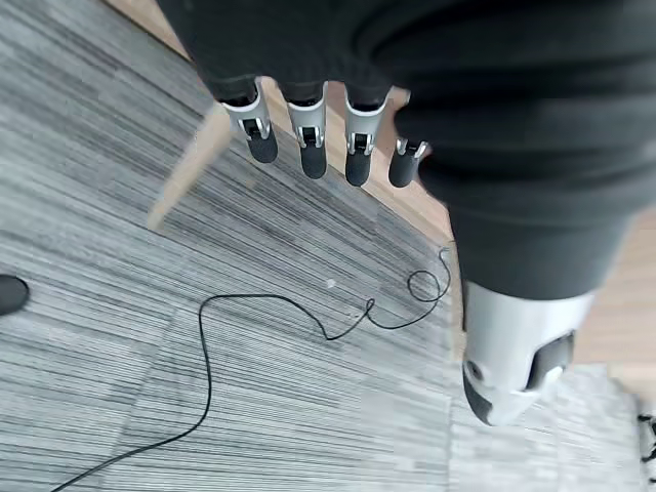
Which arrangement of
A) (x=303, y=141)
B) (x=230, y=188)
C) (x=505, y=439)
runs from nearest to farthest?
(x=303, y=141) → (x=230, y=188) → (x=505, y=439)

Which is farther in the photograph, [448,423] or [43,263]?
[448,423]

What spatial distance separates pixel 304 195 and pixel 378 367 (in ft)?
1.698

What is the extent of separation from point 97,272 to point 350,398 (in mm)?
613

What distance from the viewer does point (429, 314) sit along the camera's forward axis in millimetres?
1097

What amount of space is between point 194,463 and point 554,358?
66.7 centimetres

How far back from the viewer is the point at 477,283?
0.079m

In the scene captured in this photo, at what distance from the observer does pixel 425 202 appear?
107.2 cm

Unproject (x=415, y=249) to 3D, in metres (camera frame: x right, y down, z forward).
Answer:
(0.282, -0.047, 1.123)

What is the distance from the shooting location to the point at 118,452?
506mm

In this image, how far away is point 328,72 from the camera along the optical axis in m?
0.076

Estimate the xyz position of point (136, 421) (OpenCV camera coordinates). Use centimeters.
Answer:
(-32.4, 26.0, 53.0)

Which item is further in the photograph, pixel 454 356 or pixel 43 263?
pixel 454 356

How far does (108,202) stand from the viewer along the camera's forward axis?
1.839 ft

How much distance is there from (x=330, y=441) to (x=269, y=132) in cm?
77.6

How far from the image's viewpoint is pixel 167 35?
0.647m

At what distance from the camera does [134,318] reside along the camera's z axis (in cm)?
55.5

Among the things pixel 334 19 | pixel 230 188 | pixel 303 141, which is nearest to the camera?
pixel 334 19

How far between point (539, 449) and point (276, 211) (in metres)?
1.514

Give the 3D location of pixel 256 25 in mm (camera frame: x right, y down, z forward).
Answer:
(-16, -48, 66)

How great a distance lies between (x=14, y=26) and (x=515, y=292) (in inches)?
32.44

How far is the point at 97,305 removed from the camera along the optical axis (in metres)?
0.526

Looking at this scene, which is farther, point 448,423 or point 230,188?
point 448,423
